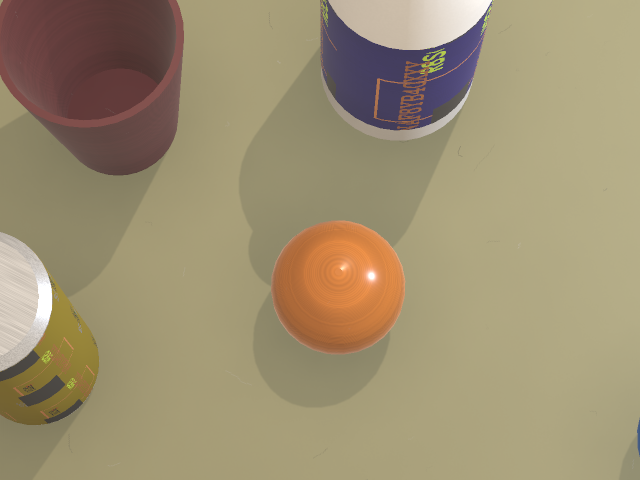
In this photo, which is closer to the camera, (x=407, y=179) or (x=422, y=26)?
(x=422, y=26)

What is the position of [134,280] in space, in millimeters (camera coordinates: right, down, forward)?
(-81, 18, 718)

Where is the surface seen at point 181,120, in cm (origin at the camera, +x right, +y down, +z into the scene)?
(-6.2, -5.4, 73.6)

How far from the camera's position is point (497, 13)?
74.8 centimetres

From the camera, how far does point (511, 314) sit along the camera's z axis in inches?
28.09

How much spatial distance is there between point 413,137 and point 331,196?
4.5cm

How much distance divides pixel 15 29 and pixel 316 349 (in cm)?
17.8

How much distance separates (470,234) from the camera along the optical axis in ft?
2.370

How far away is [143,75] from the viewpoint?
737 mm

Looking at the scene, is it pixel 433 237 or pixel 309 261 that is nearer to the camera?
pixel 309 261

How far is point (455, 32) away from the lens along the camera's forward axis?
2.028ft

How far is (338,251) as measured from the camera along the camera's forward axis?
26.14 inches

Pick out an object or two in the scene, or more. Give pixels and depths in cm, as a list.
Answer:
- ball (338,287): 66.0 cm

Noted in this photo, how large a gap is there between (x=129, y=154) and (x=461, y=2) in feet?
0.545

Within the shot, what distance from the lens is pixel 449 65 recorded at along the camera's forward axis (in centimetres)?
65.3

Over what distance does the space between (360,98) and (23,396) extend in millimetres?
188

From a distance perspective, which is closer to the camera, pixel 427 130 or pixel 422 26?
pixel 422 26

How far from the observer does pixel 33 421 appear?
2.252 feet
